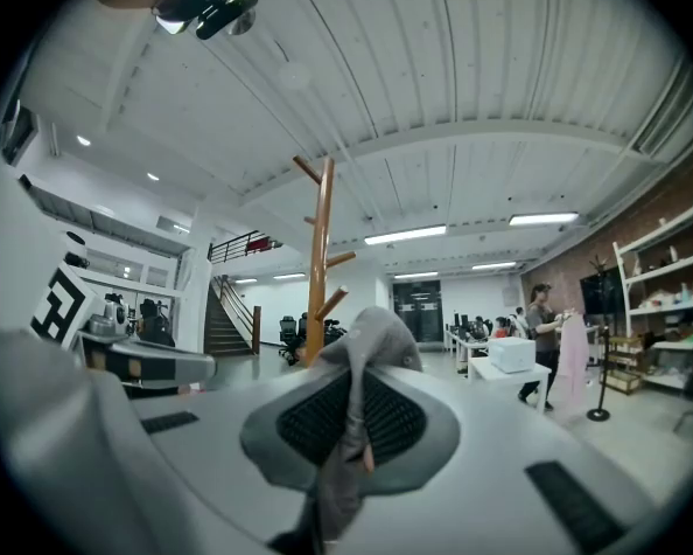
Prompt: At what distance from the camera does the coat stand @ (322, 254) appear?
Response: 1.1 ft.

Prompt: At what distance from the camera does pixel (230, 155) appear?
Response: 4.8 ft.

Prompt: At what distance from the camera does pixel (478, 346) appear?
Response: 7.6 ft.

Prompt: At what distance from the camera does pixel (336, 243) appear?
Response: 12.3 ft.

Prompt: At what distance from the camera does pixel (219, 192) appear?
Response: 6.0 ft.

Prompt: At what distance from the camera does pixel (313, 196) appear?
Response: 7.4 ft.

Prompt: How far back from the lens is pixel (445, 408)?
Response: 0.2 ft.

Prompt: What is the depth value of pixel (244, 219)?
Response: 7.2 ft.

